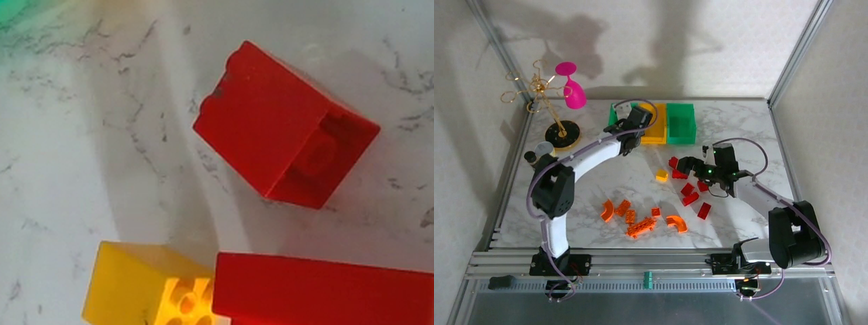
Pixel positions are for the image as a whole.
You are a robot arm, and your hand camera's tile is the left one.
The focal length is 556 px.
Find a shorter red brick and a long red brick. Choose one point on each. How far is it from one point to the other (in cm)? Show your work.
Shorter red brick: pixel (283, 126), depth: about 15.4 cm
Long red brick: pixel (340, 310), depth: about 13.9 cm
Offset in the image plane: about 5.1 cm
Depth offset = 15.4 - 13.9 = 1.5 cm
Total distance = sqrt(offset in the image plane^2 + depth offset^2) = sqrt(5.1^2 + 1.5^2) = 5.3 cm
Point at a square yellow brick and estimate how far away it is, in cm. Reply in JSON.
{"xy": [148, 303], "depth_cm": 18.7}
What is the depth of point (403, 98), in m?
0.16
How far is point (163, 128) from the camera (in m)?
0.23
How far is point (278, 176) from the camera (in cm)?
15.4
